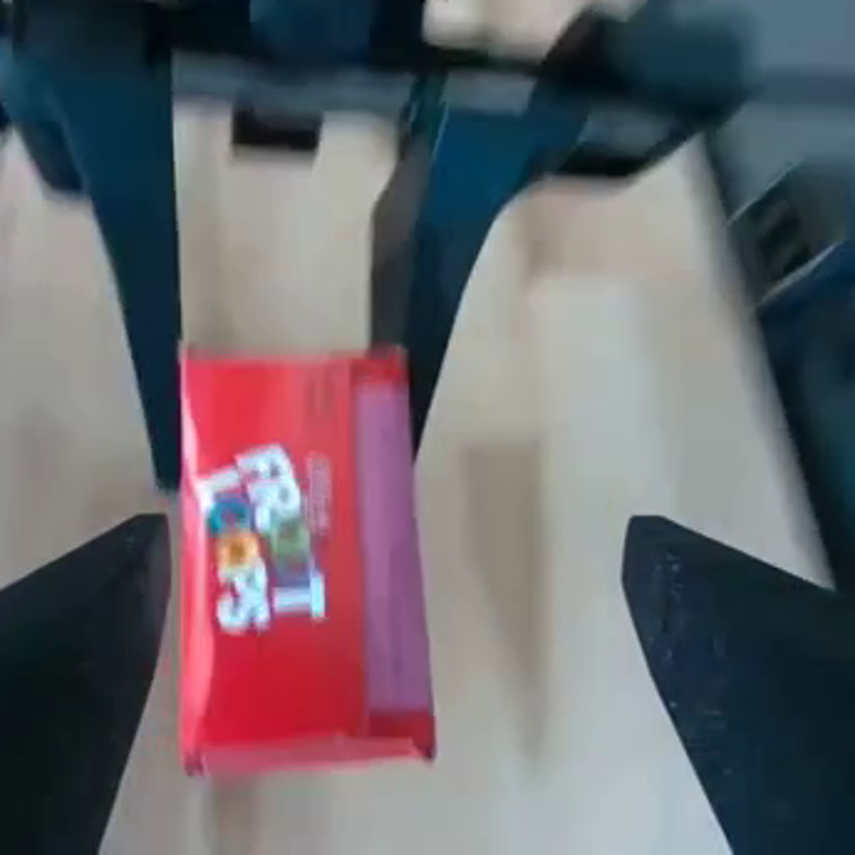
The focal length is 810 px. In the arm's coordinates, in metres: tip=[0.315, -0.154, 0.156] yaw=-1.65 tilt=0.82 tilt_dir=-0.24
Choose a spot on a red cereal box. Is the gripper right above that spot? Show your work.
Red cereal box: at (306, 635)
Going straight down, the gripper lands at: (383, 587)
Error right in the picture: about -0.012 m
Error up in the picture: about -0.008 m
Picture right, in the arm's axes = (cos(yaw), sin(yaw)) = (cos(-1.65), sin(-1.65)) = (-0.079, -0.997)
Picture up, in the arm's axes = (-sin(yaw), cos(yaw)) = (0.997, -0.079)
Move = error right * picture right + error up * picture up = -0.012 * (-0.079, -0.997) + (-0.008) * (0.997, -0.079) = (-0.007, 0.013) m
Target = tip + move = (0.315, -0.154) + (-0.007, 0.013) = (0.308, -0.141) m
Distance to move = sqrt((-0.007)^2 + 0.013^2) = 0.015 m
Lined up (within 0.02 m)? 0.015 < 0.02, so yes
